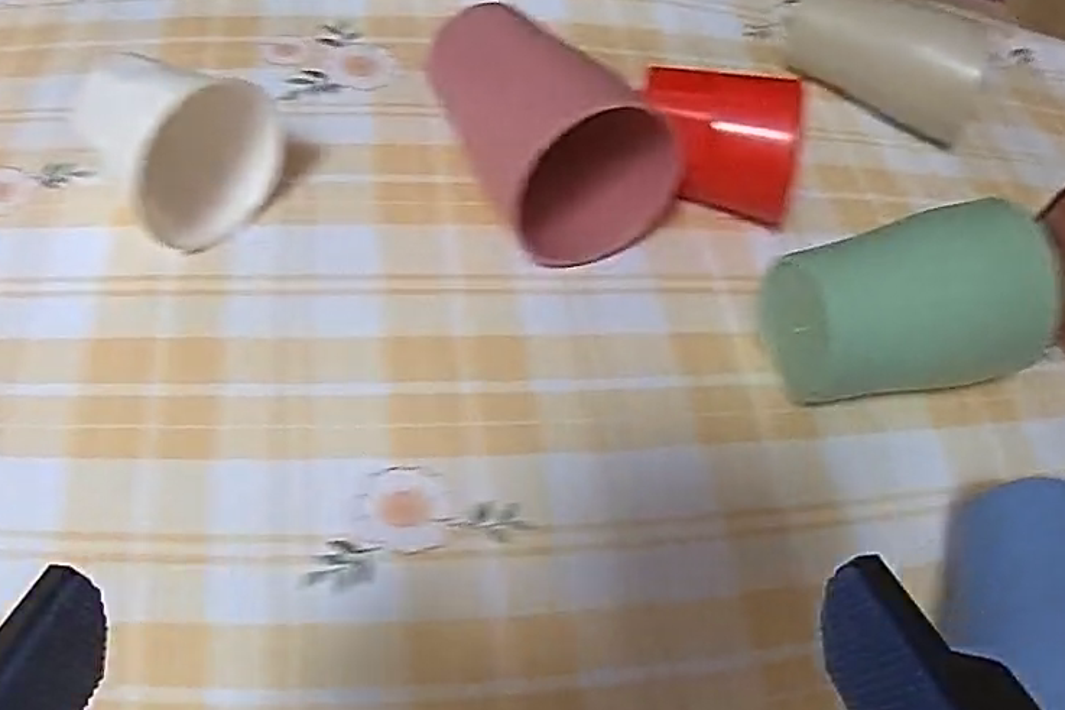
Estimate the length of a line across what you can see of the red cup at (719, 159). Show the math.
Real size ≈ 5.5 cm
Edge pixels: (716, 209), (726, 73)
Apparent size = √((726 − 716)² + (209 − 73)²) = 136 px
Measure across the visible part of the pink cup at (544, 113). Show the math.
Real size ≈ 11.7 cm
Edge pixels: (470, 9), (635, 241)
Apparent size = √((635 − 470)² + (241 − 9)²) = 285 px
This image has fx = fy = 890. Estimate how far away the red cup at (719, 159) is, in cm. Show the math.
Depth = focal length × real size ÷ apparent size = 890 × 5.5 ÷ 136 = 36.0 cm
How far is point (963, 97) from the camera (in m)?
0.39
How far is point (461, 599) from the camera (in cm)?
25.0
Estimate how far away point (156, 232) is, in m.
0.31
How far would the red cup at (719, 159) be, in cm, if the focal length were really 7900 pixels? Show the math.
Depth = focal length × real size ÷ apparent size = 7900 × 5.5 ÷ 136 = 319.5 cm
